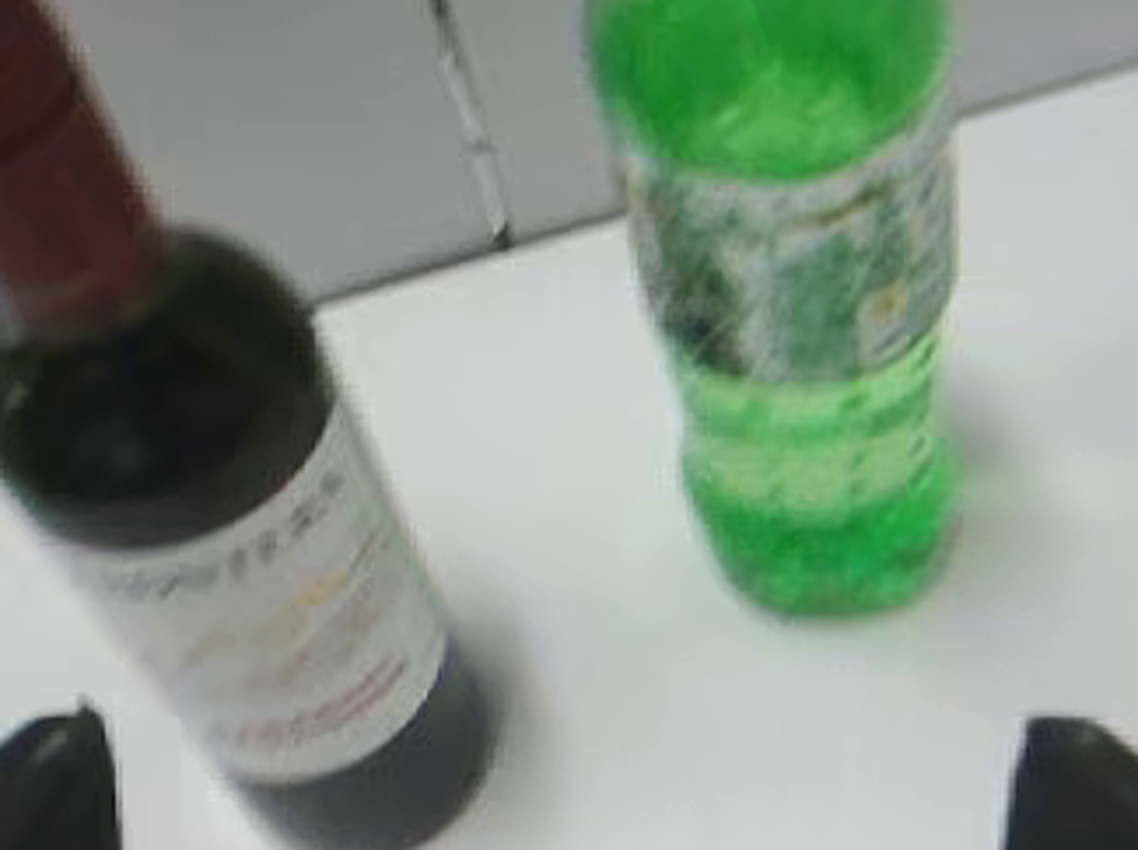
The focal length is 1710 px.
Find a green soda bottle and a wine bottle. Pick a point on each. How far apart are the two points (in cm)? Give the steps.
Green soda bottle: at (768, 15), depth ≈ 29.4 cm
Wine bottle: at (159, 418), depth ≈ 28.8 cm
Gap in the image plane ≈ 12.4 cm
Depth gap = 29.4 - 28.8 = 0.6 cm
Total distance = √(gap in the image plane² + depth gap²) = √(12.4² + 0.6²) = 12.4 cm
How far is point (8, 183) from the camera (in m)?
0.256
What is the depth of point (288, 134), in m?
0.514
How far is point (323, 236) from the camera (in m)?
0.547
